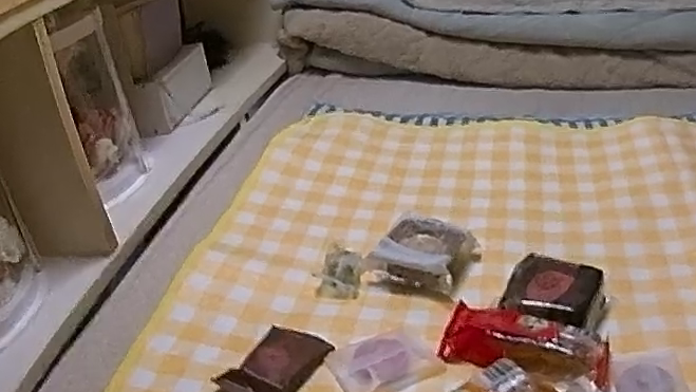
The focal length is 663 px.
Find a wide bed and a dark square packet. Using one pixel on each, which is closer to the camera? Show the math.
Wide bed: at (659, 97), depth ≈ 95.6 cm
Dark square packet: at (552, 285), depth ≈ 52.9 cm
Comparison: 52.9 < 95.6
Closer: dark square packet
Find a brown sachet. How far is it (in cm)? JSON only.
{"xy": [274, 367], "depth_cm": 46.9}
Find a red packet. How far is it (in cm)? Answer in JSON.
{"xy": [512, 336], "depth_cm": 48.4}
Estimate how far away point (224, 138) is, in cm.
87.5
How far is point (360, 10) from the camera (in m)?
1.017
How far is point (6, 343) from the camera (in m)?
0.491
